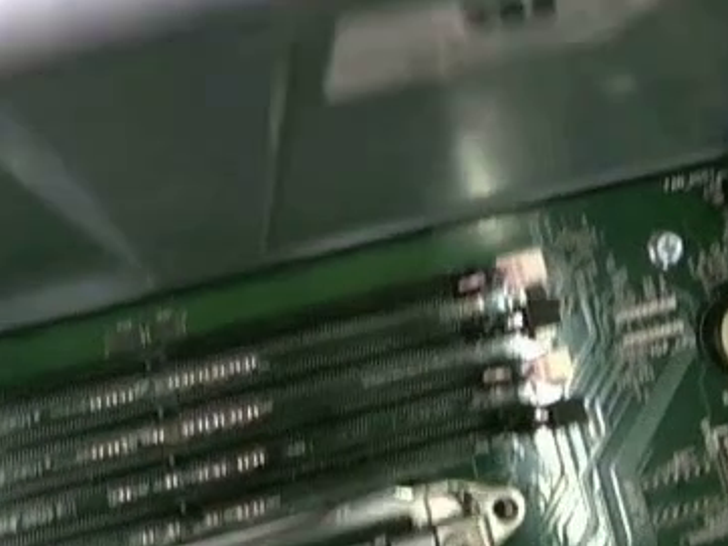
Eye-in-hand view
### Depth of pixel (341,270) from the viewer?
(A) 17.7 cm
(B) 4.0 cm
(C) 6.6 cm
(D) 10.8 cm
(A) 17.7 cm

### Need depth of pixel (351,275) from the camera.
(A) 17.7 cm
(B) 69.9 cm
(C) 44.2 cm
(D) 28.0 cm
(A) 17.7 cm

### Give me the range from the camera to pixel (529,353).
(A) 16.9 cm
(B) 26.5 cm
(A) 16.9 cm

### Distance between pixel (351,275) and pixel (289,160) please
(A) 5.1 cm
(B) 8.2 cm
(B) 8.2 cm

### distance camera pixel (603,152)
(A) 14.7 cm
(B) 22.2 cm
(A) 14.7 cm

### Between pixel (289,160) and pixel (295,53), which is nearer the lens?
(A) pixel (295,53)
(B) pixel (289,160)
(A) pixel (295,53)

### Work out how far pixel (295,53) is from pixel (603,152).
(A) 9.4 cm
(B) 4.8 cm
(A) 9.4 cm

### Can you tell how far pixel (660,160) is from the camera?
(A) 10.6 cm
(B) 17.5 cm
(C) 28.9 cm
(B) 17.5 cm

